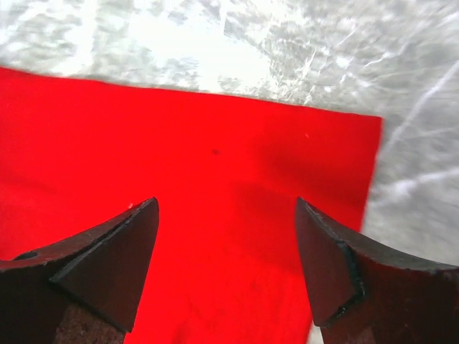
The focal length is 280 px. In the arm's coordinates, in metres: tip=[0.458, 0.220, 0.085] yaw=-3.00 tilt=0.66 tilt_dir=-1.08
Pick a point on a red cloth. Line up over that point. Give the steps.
Red cloth: pixel (90, 148)
Spot straight below the gripper: (253, 171)
Offset right in the image ~ -0.145 m
Offset up in the image ~ 0.013 m
Image right, in the arm's axes = (cos(yaw), sin(yaw)) = (cos(-3.00), sin(-3.00)) = (-0.990, -0.141)
Image up, in the arm's axes = (-sin(yaw), cos(yaw)) = (0.141, -0.990)
Move = offset right * image right + offset up * image up = -0.145 * (-0.990, -0.141) + 0.013 * (0.141, -0.990) = (0.145, 0.008) m
Goal = tip + move = (0.458, 0.220) + (0.145, 0.008) = (0.603, 0.228) m
Distance to move = sqrt(0.145**2 + 0.008**2) = 0.145 m
Lined up to begin with (within 0.02 m)? 0.145 >= 0.02, so no
